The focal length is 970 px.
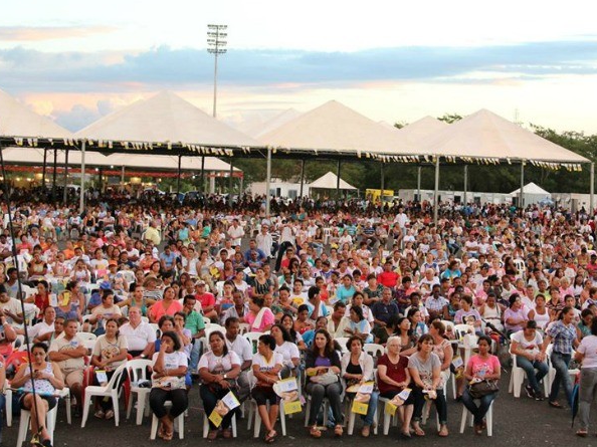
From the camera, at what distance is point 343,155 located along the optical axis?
3733 centimetres

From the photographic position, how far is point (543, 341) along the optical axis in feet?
37.6

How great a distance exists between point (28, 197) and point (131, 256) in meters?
24.1

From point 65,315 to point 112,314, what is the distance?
55 cm

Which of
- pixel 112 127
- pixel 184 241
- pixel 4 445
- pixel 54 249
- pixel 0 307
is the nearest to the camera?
pixel 4 445

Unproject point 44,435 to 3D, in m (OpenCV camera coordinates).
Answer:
(-2.10, 1.76, 8.09)

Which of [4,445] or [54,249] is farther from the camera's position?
[54,249]

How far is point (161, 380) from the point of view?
30.3ft

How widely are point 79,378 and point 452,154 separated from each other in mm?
29101

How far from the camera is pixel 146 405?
32.6ft

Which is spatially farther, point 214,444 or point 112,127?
point 112,127

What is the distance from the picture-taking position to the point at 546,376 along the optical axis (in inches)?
456

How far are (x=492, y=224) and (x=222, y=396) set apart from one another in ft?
79.5

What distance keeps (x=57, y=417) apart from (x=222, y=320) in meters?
3.58

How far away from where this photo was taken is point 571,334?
36.9 feet

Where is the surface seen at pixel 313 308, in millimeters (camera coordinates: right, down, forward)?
(196, 1146, 13080)

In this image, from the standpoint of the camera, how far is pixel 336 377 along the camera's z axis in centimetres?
959

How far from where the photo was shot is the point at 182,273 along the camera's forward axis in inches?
613

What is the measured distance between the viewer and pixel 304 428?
379 inches

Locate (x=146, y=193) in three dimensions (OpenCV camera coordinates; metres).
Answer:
(-8.23, -1.63, 52.70)

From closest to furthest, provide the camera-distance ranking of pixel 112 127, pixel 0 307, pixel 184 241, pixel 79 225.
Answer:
1. pixel 0 307
2. pixel 184 241
3. pixel 79 225
4. pixel 112 127

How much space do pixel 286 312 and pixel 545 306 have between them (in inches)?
139

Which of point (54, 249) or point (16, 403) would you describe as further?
point (54, 249)
